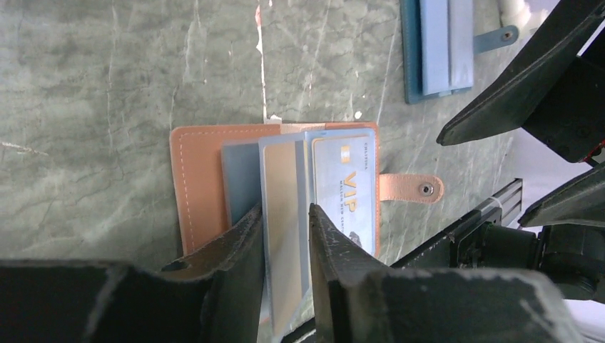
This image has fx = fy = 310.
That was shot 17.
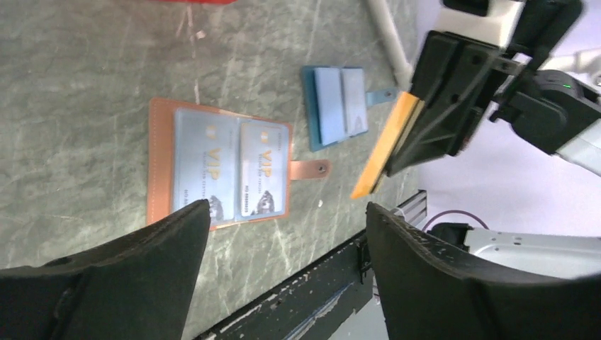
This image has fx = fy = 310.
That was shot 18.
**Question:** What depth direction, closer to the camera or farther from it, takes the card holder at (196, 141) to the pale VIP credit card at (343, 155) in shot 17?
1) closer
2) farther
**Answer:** 2

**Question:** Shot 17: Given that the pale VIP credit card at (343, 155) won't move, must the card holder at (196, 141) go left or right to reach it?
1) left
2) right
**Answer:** 2

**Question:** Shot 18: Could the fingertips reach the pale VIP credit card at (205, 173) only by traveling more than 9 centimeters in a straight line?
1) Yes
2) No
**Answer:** 1

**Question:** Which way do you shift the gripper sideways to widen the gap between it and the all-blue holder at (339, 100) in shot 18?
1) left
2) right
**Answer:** 1

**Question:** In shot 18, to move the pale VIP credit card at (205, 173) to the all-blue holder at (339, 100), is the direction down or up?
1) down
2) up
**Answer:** 2

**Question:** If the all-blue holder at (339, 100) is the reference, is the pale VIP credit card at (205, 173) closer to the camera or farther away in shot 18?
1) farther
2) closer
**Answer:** 2

